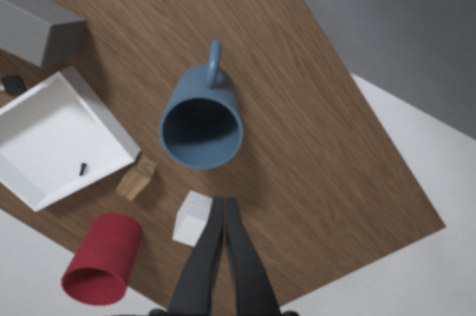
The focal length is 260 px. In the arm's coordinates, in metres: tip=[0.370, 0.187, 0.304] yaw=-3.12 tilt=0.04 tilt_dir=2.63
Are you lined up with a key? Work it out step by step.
Key: pixel (8, 86)
Going straight down, the gripper lands at: (220, 83)
Gap right in the picture ≈ -0.260 m
Gap up in the picture ≈ -0.002 m
Picture right, in the arm's axes = (cos(yaw), sin(yaw)) = (cos(-3.12), sin(-3.12)) = (-1.000, -0.022)
Picture up, in the arm's axes = (-sin(yaw), cos(yaw)) = (0.022, -1.000)
Move = gap right × picture right + gap up × picture up = -0.260 × (-1.000, -0.022) + (-0.002) × (0.022, -1.000) = (0.260, 0.008) m
New position = tip + move = (0.370, 0.187) + (0.260, 0.008) = (0.630, 0.195) m
Distance to move = √(0.260² + 0.008²) = 0.260 m
Lined up (within 0.02 m)? 0.260 ≥ 0.02, so no
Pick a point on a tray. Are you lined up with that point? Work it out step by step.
Tray: pixel (50, 140)
Going straight down, the gripper lands at: (220, 83)
Gap right in the picture ≈ -0.232 m
Gap up in the picture ≈ -0.079 m
Picture right, in the arm's axes = (cos(yaw), sin(yaw)) = (cos(-3.12), sin(-3.12)) = (-1.000, -0.022)
Picture up, in the arm's axes = (-sin(yaw), cos(yaw)) = (0.022, -1.000)
Move = gap right × picture right + gap up × picture up = -0.232 × (-1.000, -0.022) + (-0.079) × (0.022, -1.000) = (0.230, 0.084) m
New position = tip + move = (0.370, 0.187) + (0.230, 0.084) = (0.600, 0.271) m
Distance to move = √(0.230² + 0.084²) = 0.245 m
Lined up (within 0.02 m)? 0.245 ≥ 0.02, so no
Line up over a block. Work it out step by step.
Block: pixel (136, 178)
Going straight down, the gripper lands at: (220, 83)
Gap right in the picture ≈ -0.111 m
Gap up in the picture ≈ -0.118 m
Picture right, in the arm's axes = (cos(yaw), sin(yaw)) = (cos(-3.12), sin(-3.12)) = (-1.000, -0.022)
Picture up, in the arm's axes = (-sin(yaw), cos(yaw)) = (0.022, -1.000)
Move = gap right × picture right + gap up × picture up = -0.111 × (-1.000, -0.022) + (-0.118) × (0.022, -1.000) = (0.108, 0.120) m
New position = tip + move = (0.370, 0.187) + (0.108, 0.120) = (0.478, 0.307) m
Distance to move = √(0.108² + 0.120²) = 0.161 m
Lined up before the move (within 0.02 m)? 0.161 ≥ 0.02, so no
